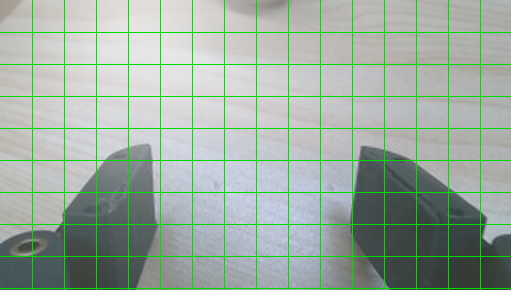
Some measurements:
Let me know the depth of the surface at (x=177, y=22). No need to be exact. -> 0.15 m
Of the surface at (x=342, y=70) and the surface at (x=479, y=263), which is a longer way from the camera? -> the surface at (x=342, y=70)
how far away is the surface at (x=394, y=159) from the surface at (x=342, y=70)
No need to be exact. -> 0.06 m
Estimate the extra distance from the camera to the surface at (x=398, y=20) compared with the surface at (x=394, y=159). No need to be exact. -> 0.07 m
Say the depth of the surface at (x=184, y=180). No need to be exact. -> 0.12 m
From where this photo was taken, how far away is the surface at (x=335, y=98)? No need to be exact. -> 0.14 m
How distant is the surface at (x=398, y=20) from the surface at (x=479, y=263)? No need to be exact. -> 0.11 m
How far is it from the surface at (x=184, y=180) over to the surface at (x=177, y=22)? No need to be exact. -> 0.07 m
